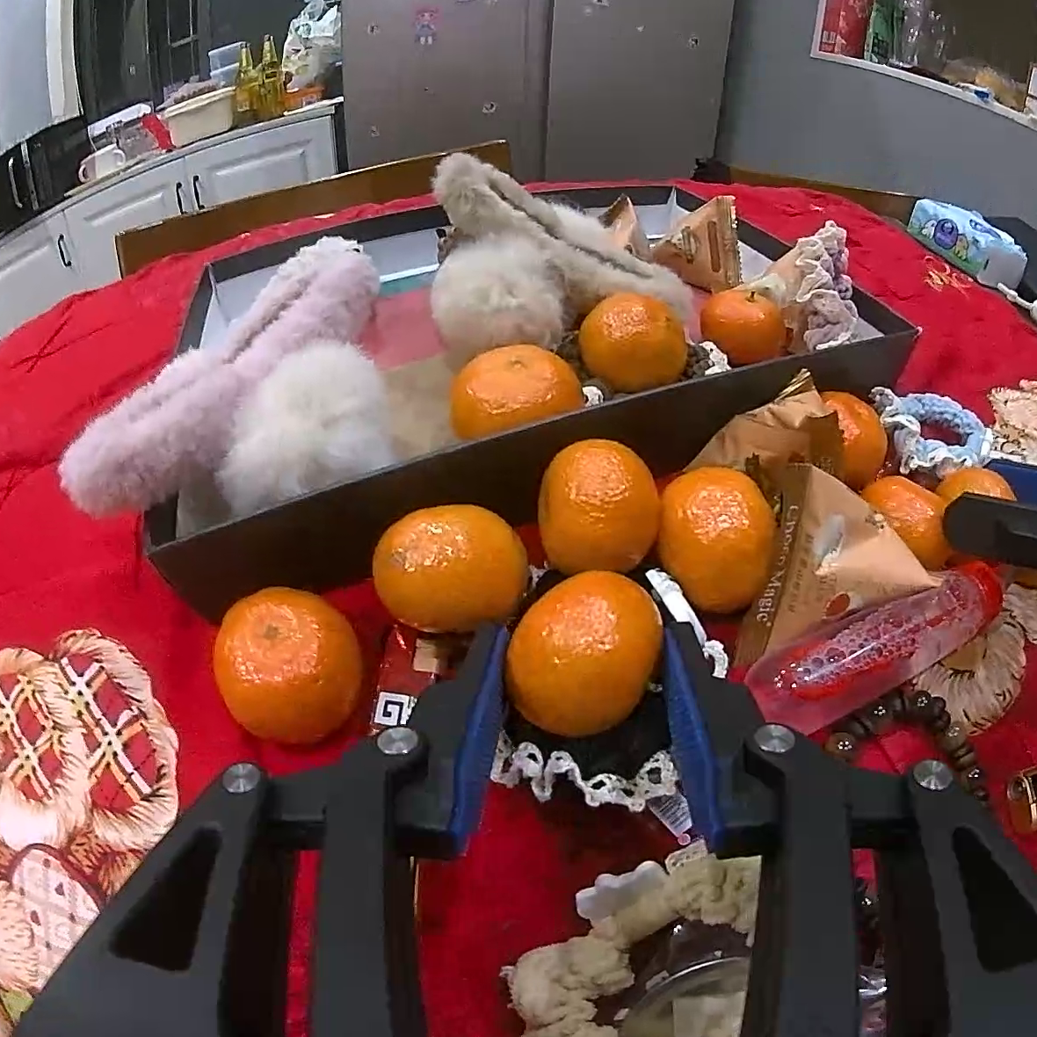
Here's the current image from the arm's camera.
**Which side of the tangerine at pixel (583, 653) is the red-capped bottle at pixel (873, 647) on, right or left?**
right

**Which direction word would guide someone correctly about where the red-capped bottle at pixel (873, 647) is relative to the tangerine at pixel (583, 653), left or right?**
right

